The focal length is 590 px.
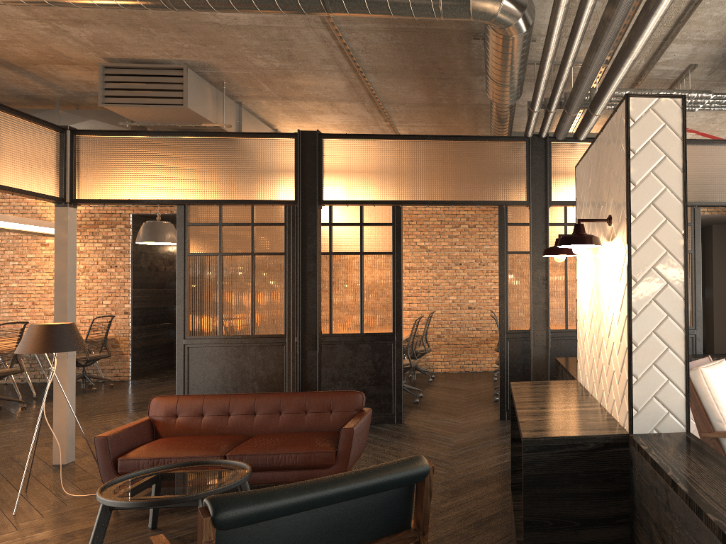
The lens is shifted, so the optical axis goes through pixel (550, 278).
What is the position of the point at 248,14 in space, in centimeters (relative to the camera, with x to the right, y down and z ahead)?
(-188, -164, 366)

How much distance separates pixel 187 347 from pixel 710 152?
545 cm

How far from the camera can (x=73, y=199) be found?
15.8 ft

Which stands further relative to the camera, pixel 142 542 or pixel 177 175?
pixel 177 175

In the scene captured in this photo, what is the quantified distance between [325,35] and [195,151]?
1860 millimetres

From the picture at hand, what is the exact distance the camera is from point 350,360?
239 inches

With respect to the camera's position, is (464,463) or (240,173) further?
(240,173)

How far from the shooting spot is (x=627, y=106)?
2.24m

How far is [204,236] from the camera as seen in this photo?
595 centimetres

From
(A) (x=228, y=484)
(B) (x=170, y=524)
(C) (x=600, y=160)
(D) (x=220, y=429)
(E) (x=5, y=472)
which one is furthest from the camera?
(E) (x=5, y=472)

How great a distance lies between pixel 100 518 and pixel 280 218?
364 centimetres

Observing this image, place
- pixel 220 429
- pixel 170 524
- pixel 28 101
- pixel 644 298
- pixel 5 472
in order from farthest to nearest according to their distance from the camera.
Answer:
pixel 28 101 > pixel 5 472 > pixel 220 429 > pixel 170 524 > pixel 644 298

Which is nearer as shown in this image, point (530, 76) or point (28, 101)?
point (530, 76)

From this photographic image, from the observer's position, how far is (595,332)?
292 cm

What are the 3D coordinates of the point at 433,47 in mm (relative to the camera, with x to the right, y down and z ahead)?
(-834, -1638, 4193)

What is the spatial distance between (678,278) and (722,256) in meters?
10.2

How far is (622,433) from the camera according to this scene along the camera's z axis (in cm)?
223

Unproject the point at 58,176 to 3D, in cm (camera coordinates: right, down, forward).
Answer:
(-398, -82, 477)

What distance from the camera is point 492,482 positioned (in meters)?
4.19

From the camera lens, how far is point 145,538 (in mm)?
3304

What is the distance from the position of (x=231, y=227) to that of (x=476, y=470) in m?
3.66

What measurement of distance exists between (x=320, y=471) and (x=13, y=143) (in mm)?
3345

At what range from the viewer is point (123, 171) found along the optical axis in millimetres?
4901
